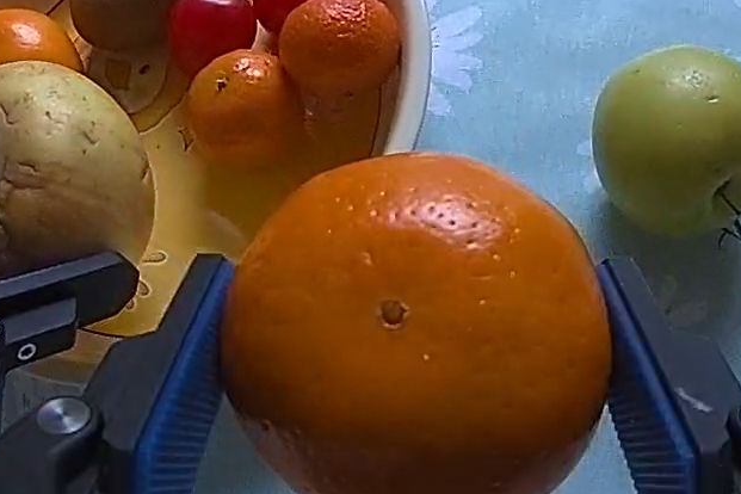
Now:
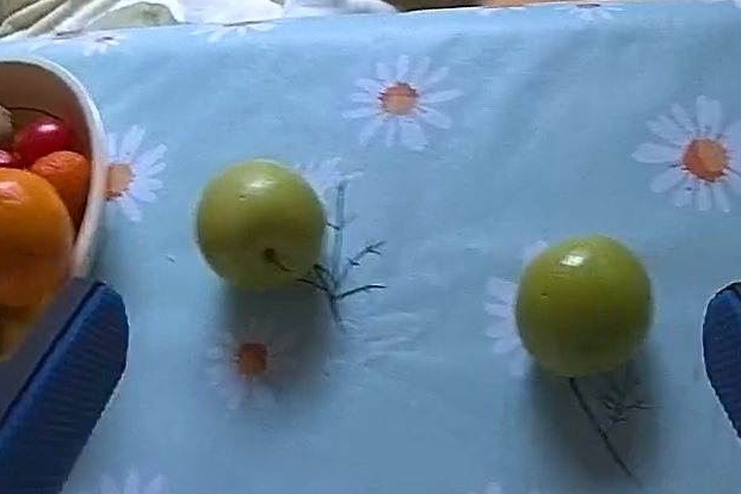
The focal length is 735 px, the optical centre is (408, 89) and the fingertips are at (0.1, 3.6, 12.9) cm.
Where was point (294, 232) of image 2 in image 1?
out of view
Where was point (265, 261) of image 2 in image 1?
[716, 198]
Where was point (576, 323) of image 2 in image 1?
out of view
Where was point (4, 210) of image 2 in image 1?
[338, 45]
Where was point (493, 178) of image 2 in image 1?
out of view
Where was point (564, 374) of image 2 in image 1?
out of view
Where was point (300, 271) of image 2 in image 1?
[736, 214]
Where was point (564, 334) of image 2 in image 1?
out of view
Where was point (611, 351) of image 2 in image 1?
out of view
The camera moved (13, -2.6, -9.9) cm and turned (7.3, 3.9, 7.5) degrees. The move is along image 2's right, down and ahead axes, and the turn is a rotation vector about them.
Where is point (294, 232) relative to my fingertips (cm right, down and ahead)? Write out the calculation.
Match in image 1: out of view, so can't triangulate
Depth: about 28.2 cm
Right of the camera: about -4.5 cm
Down from the camera: about 5.6 cm
From the fingertips = (right, down, depth) - fingertips = (-4.5, 5.6, 28.2) - (0.1, 3.6, 12.9) = (-4.6, 2.0, 15.3) cm
If I closed now, would that point be between the fingertips? no
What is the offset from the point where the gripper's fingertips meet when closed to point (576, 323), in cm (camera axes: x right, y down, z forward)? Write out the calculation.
Match in image 1: out of view, so can't triangulate
Depth: about 23.3 cm
Right of the camera: about 5.6 cm
Down from the camera: about 7.9 cm
From the fingertips = (right, down, depth) - fingertips = (5.6, 7.9, 23.3) - (0.1, 3.6, 12.9) = (5.5, 4.3, 10.4) cm
If I closed now, would that point be between the fingertips? no
